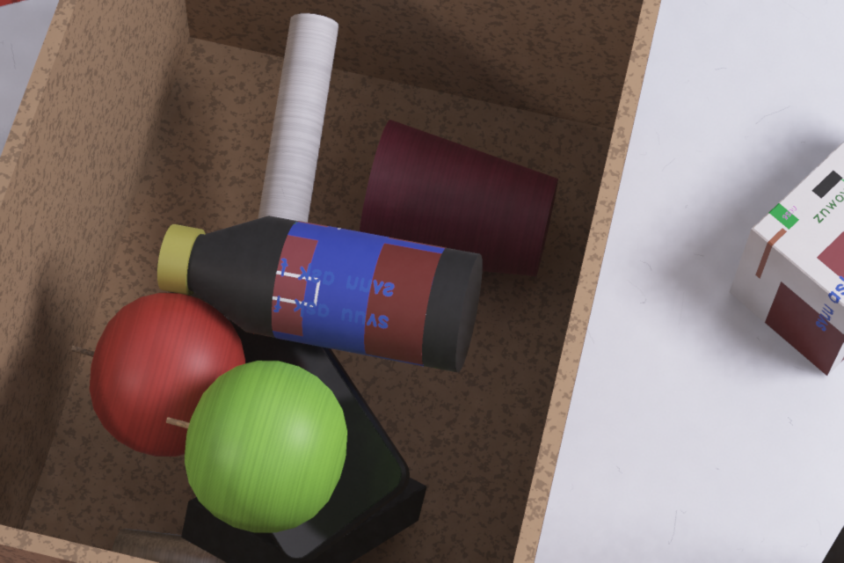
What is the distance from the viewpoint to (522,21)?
3.641ft

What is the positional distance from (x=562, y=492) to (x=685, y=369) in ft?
0.314

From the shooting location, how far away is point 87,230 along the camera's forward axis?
106.9 cm

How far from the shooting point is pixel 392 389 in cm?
111.2

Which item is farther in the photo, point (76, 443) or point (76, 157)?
point (76, 443)

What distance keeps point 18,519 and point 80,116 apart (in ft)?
0.677

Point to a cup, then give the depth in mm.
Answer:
[458, 200], 1083 mm

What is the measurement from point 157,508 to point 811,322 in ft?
1.131

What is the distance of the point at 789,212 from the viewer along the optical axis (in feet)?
3.549

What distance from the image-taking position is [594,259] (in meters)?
0.905

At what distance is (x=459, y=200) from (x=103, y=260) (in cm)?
19.0

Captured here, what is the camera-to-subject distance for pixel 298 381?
2.937ft

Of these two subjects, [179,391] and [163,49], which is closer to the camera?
[179,391]

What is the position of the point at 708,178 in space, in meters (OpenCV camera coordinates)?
(0.156, -0.056, 1.175)

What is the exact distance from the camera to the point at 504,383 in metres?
1.115

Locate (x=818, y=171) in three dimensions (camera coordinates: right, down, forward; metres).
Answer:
(0.201, -0.056, 1.092)

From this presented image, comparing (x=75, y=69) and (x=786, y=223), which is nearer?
(x=75, y=69)

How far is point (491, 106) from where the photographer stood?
1.188m
